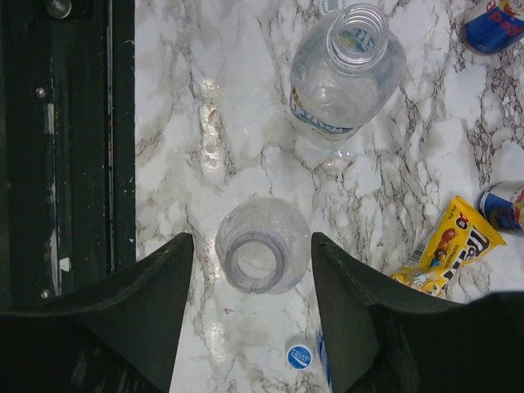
From the camera's view, relative to the yellow candy packet near column 463, row 237, the white bottle cap near column 299, row 350 is on the left.
Vertical direction of the white bottle cap near column 299, row 350 from the yellow candy packet near column 463, row 237 in the frame: down
